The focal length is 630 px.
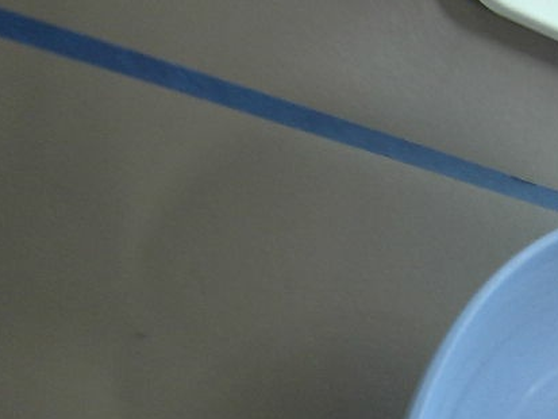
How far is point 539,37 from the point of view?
0.295 m

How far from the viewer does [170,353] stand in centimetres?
22.5

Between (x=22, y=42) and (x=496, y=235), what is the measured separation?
0.203 meters

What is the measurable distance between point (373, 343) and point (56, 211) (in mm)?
129

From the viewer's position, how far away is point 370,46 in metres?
0.264

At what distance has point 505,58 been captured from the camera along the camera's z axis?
287 millimetres

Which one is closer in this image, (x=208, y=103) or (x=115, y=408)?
(x=115, y=408)

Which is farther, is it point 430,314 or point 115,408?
point 430,314

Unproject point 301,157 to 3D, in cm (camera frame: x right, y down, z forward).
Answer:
(0.9, -2.0, 24.9)

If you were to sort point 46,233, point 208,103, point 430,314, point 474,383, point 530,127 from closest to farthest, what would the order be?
point 474,383 < point 46,233 < point 208,103 < point 430,314 < point 530,127

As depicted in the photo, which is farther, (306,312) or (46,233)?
(306,312)

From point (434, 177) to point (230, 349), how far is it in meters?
0.113

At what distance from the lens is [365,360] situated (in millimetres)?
249

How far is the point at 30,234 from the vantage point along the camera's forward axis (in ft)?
0.705

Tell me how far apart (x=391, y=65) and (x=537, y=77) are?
0.080 meters

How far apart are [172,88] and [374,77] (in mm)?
85

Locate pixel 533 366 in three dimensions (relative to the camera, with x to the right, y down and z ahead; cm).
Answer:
(8.0, 5.0, 19.1)

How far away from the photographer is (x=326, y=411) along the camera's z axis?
0.242 meters

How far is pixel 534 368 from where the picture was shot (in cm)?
19.1

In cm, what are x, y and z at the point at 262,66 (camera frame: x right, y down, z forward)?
(-0.6, -5.5, 24.7)

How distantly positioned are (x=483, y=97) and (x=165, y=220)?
153mm

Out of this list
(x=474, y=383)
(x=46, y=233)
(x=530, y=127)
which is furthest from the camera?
(x=530, y=127)

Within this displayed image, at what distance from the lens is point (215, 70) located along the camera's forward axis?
0.241 metres
